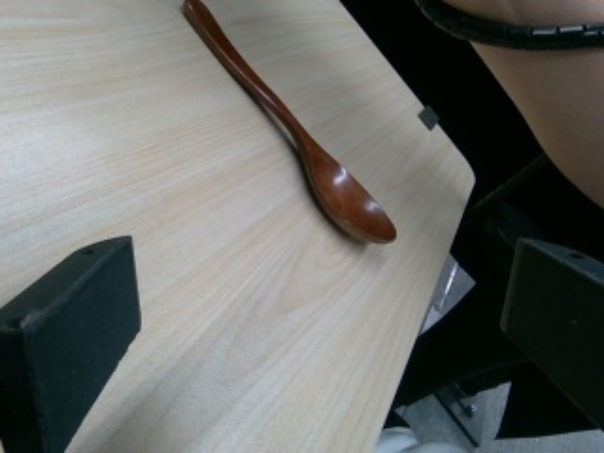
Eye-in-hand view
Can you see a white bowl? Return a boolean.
false

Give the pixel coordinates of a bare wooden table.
(27, 121)

